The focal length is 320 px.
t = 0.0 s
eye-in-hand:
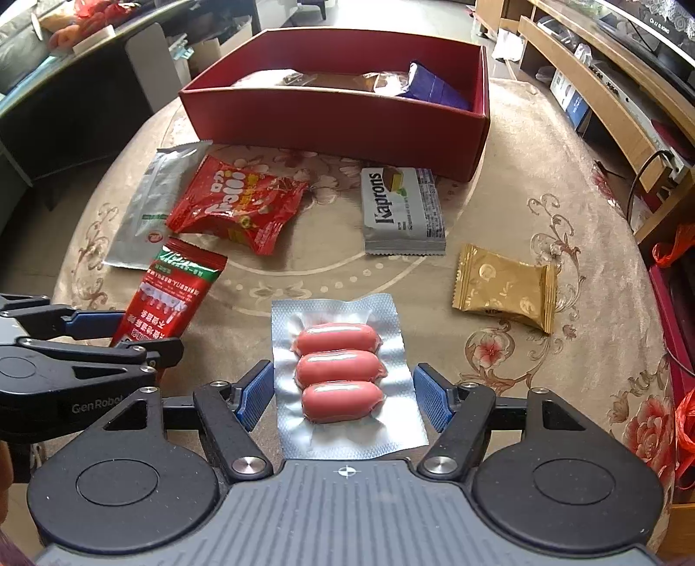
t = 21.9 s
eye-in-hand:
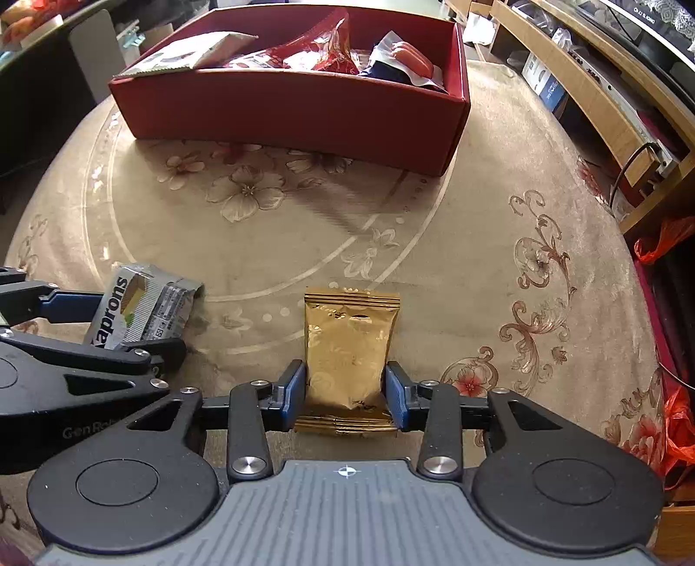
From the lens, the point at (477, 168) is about 22 cm away.
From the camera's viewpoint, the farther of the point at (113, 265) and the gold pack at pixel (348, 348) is the point at (113, 265).
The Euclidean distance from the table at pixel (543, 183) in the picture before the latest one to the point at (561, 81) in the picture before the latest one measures 65 cm.
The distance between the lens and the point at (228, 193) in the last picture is 20 cm.
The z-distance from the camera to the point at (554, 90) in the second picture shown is 48 cm.
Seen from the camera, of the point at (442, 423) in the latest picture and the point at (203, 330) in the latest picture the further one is the point at (203, 330) in the latest picture.
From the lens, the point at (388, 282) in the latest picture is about 18 cm away.
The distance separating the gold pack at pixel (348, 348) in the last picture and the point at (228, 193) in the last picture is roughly 14 cm.
